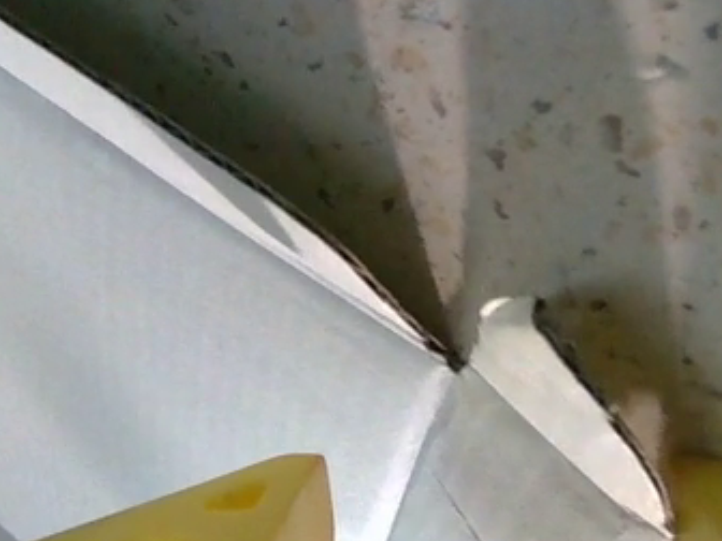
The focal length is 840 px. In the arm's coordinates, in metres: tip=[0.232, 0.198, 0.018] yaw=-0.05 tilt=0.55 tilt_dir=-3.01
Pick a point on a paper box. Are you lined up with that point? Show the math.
Paper box: at (56, 297)
Where the gripper would land: (527, 453)
Error right in the image ≈ -0.091 m
Error up in the image ≈ -0.013 m (as if seen from straight overhead; perspective puts the point's pixel above the landing spot)
Image right, in the arm's axes = (cos(yaw), sin(yaw)) = (cos(-0.05), sin(-0.05)) = (0.999, -0.050)
Image up, in the arm's axes = (-sin(yaw), cos(yaw)) = (0.050, 0.999)
Move = error right × image right + error up × image up = -0.091 × (0.999, -0.050) + (-0.013) × (0.050, 0.999) = (-0.092, -0.008) m
Goal = tip + move = (0.232, 0.198) + (-0.092, -0.008) = (0.140, 0.190) m
Length of the move = √((-0.092)² + (-0.008)²) = 0.092 m
Lined up (within 0.02 m)? 0.092 ≥ 0.02, so no
